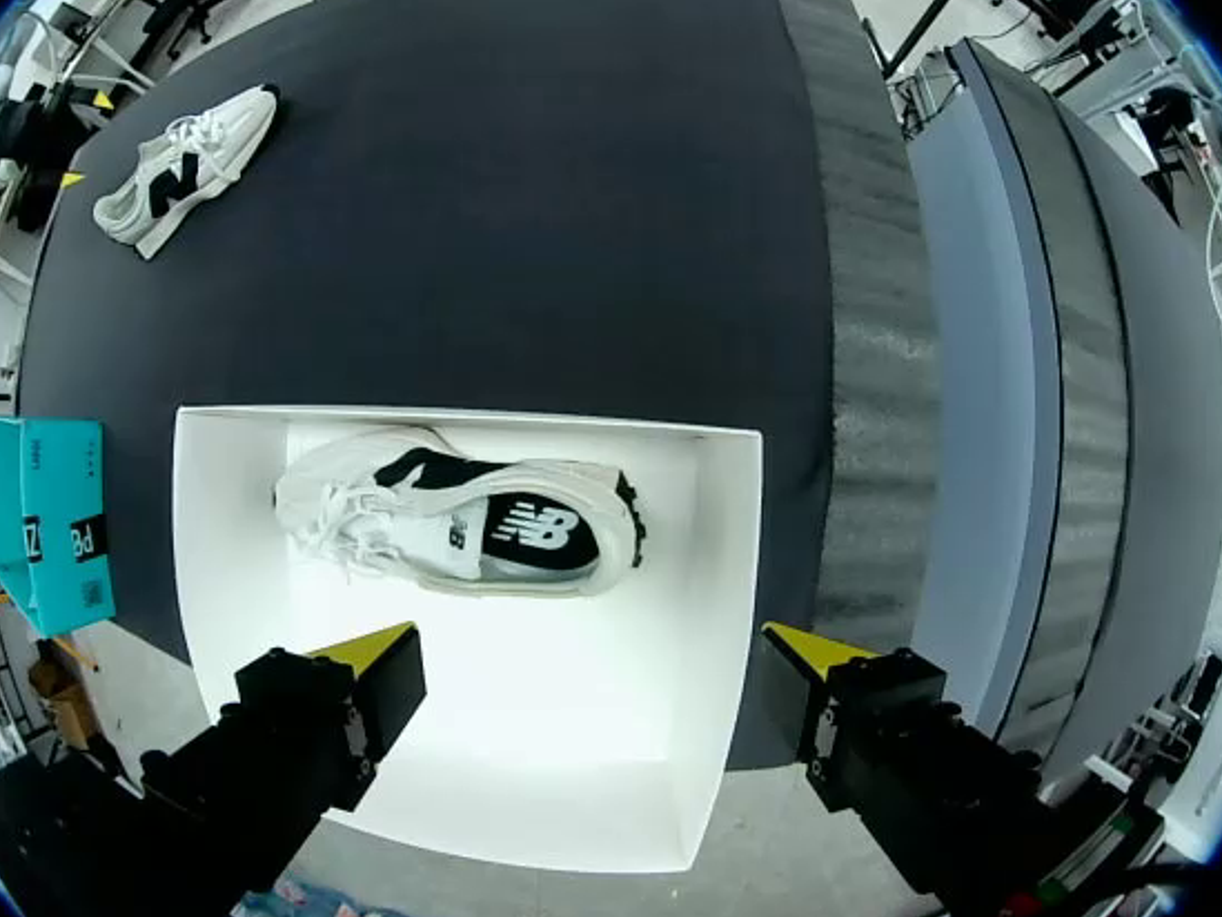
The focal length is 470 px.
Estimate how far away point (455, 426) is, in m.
0.361
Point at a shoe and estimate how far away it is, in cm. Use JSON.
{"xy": [386, 504], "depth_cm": 28.9}
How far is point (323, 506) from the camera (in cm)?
29.1
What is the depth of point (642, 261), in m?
0.361
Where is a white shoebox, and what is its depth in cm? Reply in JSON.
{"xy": [564, 744], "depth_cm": 36.6}
